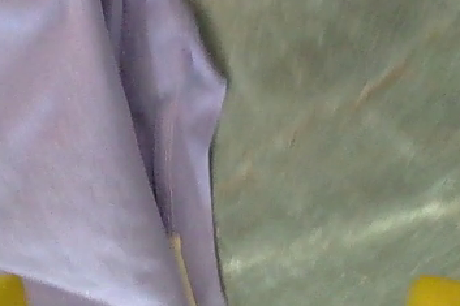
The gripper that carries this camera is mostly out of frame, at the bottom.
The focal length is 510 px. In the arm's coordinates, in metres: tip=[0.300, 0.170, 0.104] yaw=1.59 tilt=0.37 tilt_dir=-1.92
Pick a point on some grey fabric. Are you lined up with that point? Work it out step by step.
Grey fabric: pixel (9, 87)
Where the gripper would land: (306, 137)
Gap right in the picture ≈ -0.104 m
Gap up in the picture ≈ 0.013 m
Picture right, in the arm's axes = (cos(yaw), sin(yaw)) = (cos(1.59), sin(1.59)) = (-0.019, 1.000)
Picture up, in the arm's axes = (-sin(yaw), cos(yaw)) = (-1.000, -0.019)
Move = gap right · picture right + gap up · picture up = -0.104 · (-0.019, 1.000) + 0.013 · (-1.000, -0.019) = (-0.011, -0.104) m
Goal = tip + move = (0.300, 0.170) + (-0.011, -0.104) = (0.289, 0.066) m
Length of the move = √((-0.011)² + (-0.104)²) = 0.105 m
Lined up (within 0.02 m)? 0.105 ≥ 0.02, so no
